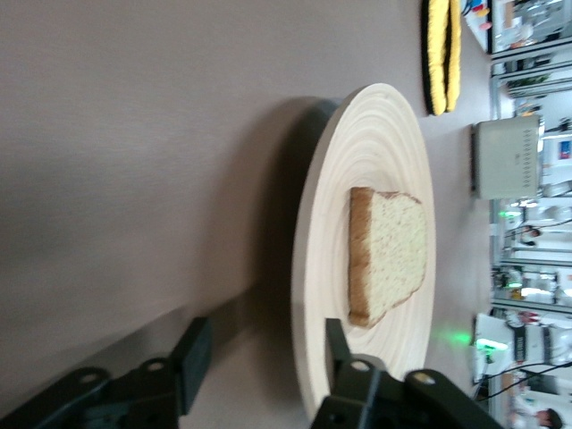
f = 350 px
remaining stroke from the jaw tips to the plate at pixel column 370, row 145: 0.15 metres
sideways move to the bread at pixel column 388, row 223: Right by 0.10 metres
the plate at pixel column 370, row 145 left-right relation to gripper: Right
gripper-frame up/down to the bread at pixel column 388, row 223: Up by 0.04 metres
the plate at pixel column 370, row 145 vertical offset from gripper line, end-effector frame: Up by 0.11 metres
